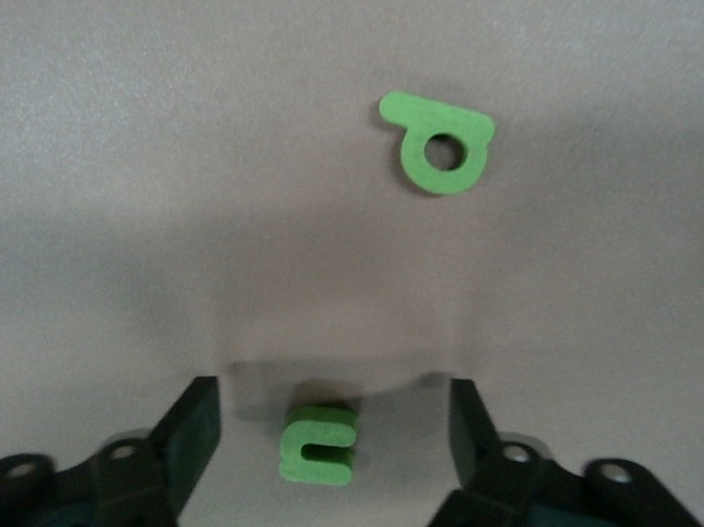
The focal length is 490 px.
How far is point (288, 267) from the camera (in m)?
0.150
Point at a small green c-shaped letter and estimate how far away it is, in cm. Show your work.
Position in the image: (319, 435)
Edge pixels: (314, 483), (321, 408)
Size in the image = √((321 - 314)² + (483 - 408)²) = 75 px
Real size ≈ 2.4 cm
Depth = focal length · real size / size in the image = 490 · 2.4 / 75 = 15.7 cm
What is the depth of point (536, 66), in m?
0.137
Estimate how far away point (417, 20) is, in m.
0.135
